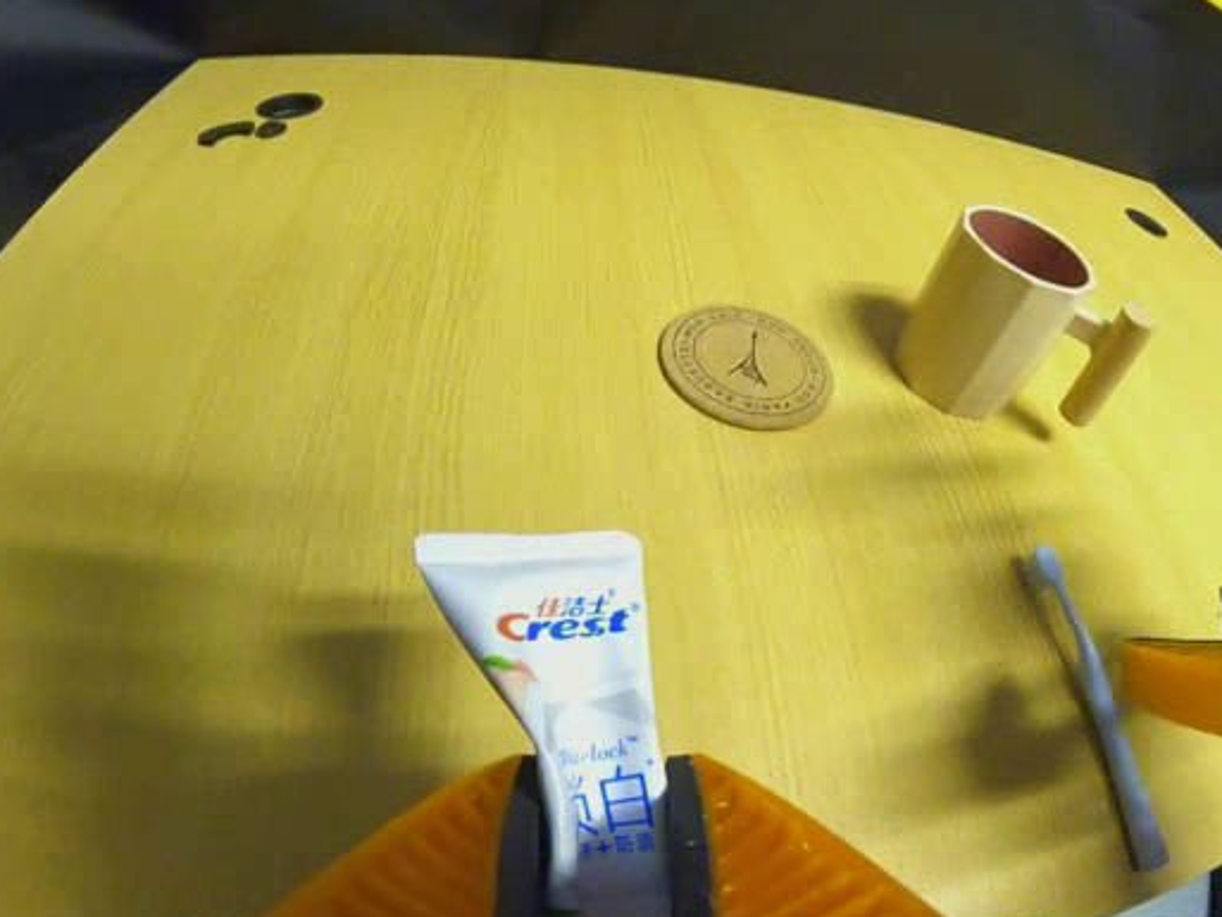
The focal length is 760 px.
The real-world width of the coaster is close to 9 centimeters.
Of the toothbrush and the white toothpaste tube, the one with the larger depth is the toothbrush.
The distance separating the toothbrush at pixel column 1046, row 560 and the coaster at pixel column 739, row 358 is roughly 19 centimeters.
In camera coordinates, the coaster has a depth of 39 centimeters.
